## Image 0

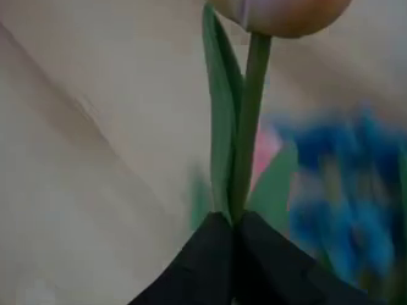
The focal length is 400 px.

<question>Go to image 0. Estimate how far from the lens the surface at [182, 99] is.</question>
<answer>~26.5 cm</answer>
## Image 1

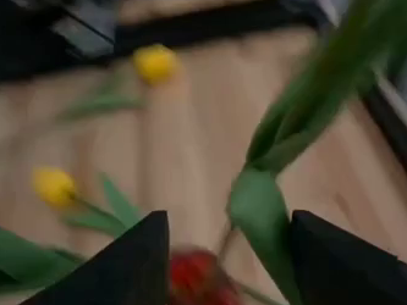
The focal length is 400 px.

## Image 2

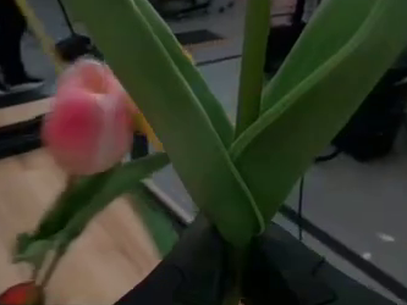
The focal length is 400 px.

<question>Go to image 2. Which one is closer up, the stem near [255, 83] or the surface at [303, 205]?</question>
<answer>the stem near [255, 83]</answer>
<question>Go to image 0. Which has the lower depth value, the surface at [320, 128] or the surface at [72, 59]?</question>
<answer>the surface at [320, 128]</answer>
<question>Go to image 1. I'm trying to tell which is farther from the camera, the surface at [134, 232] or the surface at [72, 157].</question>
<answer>the surface at [72, 157]</answer>
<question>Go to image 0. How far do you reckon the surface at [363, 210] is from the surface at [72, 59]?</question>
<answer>~22.0 cm</answer>
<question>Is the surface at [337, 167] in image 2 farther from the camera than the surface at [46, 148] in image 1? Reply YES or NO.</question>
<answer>YES</answer>
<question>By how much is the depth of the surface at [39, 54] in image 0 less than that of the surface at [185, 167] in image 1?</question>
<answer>10.9 cm</answer>
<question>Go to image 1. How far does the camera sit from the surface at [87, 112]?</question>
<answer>~47.9 cm</answer>
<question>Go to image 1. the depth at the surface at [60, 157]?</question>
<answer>~43.4 cm</answer>
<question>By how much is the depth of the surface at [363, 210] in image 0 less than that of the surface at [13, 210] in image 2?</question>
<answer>31.8 cm</answer>
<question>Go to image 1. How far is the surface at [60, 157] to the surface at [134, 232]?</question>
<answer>~37.5 cm</answer>
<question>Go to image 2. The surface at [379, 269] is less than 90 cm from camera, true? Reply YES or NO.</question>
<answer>NO</answer>
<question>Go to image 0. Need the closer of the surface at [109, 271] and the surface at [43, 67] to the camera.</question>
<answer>the surface at [109, 271]</answer>
